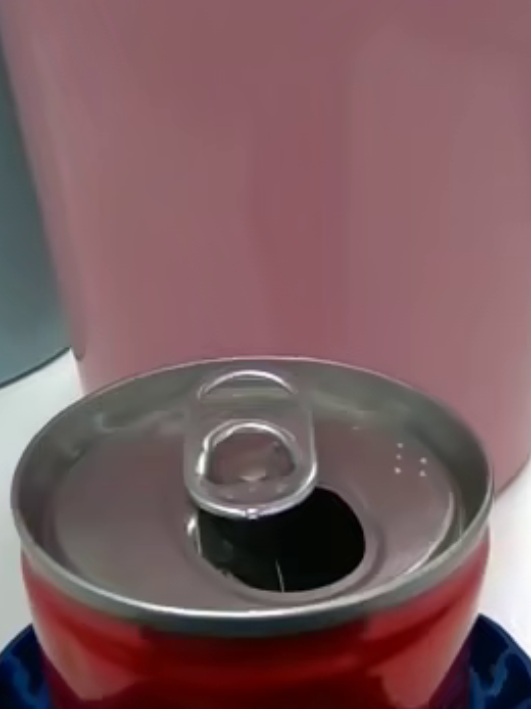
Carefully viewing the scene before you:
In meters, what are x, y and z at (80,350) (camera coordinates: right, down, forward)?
(-0.052, -0.001, 0.225)

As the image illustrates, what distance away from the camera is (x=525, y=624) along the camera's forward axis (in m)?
0.194

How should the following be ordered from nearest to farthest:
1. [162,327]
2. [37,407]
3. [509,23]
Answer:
1. [509,23]
2. [162,327]
3. [37,407]

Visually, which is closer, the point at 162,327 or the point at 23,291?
the point at 162,327

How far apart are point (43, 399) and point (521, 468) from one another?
16.5cm

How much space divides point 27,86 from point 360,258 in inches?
3.32

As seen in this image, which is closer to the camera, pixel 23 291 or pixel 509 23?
pixel 509 23

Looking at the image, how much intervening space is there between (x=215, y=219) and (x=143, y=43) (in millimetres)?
37

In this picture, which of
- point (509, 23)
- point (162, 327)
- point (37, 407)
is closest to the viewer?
point (509, 23)

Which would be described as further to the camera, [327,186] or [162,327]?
[162,327]

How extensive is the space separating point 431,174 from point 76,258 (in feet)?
0.289

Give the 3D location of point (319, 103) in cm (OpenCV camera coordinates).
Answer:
(1.0, -4.7, 14.9)

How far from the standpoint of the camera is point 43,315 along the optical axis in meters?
0.301

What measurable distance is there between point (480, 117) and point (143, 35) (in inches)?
2.65

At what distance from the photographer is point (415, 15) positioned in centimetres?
14.3

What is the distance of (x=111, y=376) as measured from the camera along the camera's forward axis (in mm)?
211

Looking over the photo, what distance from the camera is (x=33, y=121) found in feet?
0.605

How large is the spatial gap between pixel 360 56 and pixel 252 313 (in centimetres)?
5.9

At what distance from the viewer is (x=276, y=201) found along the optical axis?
0.528 ft

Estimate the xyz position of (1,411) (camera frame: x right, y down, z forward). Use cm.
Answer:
(-9.4, 2.0, 28.4)

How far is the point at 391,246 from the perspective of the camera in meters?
0.168

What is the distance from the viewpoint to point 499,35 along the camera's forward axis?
0.151 meters

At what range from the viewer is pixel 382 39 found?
144 mm
